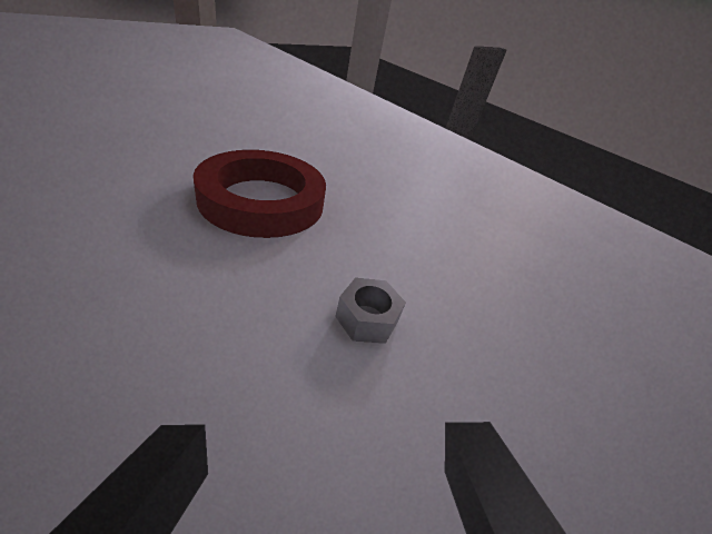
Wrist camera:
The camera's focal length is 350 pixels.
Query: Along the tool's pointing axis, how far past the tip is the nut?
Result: Roughly 155 millimetres ahead of the tips.
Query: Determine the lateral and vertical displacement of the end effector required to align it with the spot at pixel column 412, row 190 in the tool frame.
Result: Roughly 68 millimetres to the right and 102 millimetres up.
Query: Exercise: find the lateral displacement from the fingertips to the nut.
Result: About 18 millimetres to the right.
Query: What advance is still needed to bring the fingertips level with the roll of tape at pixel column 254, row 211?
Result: 185 millimetres or so.
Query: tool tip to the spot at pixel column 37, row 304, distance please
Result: Distance is 211 millimetres.
